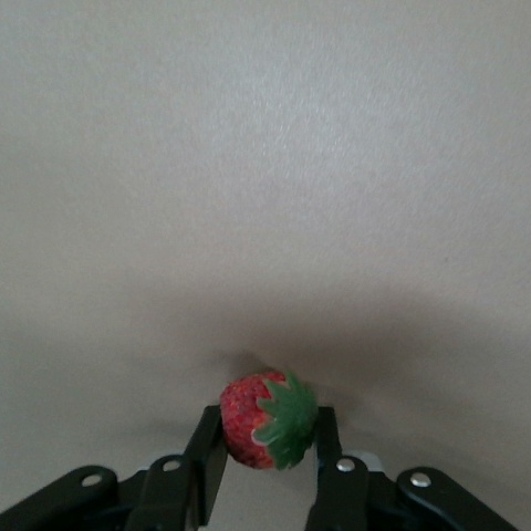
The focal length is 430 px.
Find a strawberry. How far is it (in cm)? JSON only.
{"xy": [268, 408], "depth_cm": 13.6}
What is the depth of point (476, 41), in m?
0.144
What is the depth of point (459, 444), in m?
0.158
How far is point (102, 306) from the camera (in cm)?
16.4
